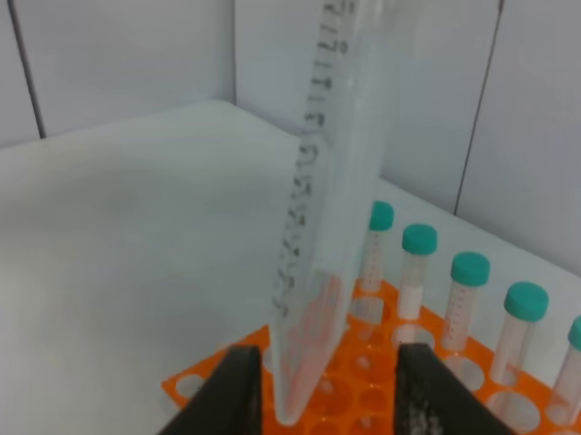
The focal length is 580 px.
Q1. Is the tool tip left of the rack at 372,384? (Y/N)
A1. Y

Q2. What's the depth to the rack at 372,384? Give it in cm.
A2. Somewhere near 33.3 cm.

